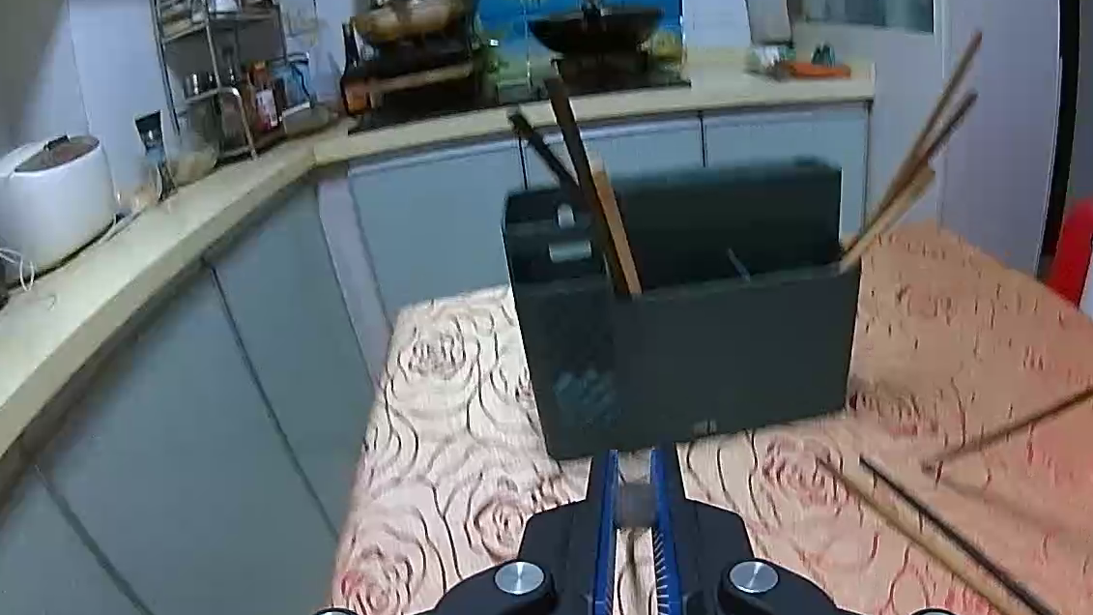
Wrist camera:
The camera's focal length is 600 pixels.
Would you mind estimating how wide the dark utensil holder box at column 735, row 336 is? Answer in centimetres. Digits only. 20.5
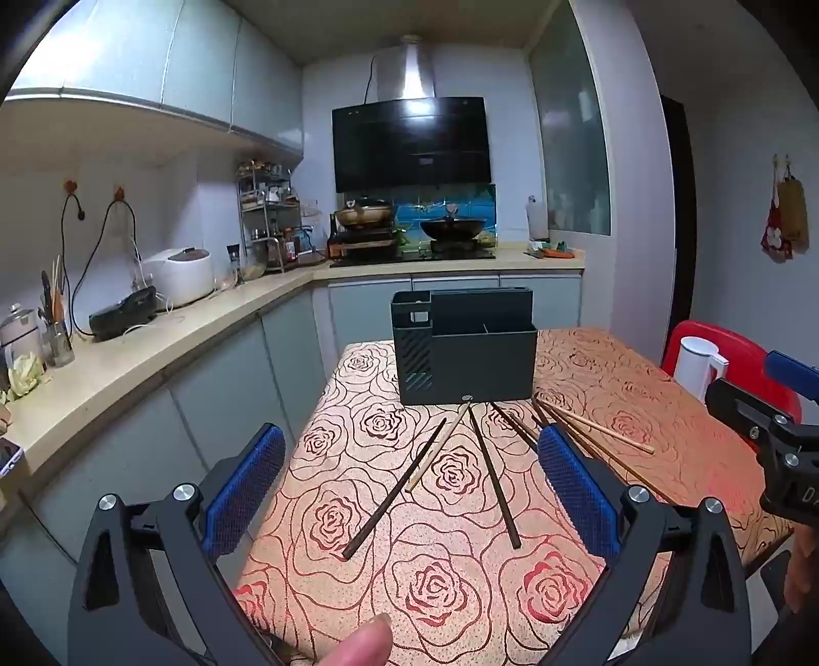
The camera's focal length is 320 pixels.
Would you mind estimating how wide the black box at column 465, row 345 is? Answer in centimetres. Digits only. 20.6
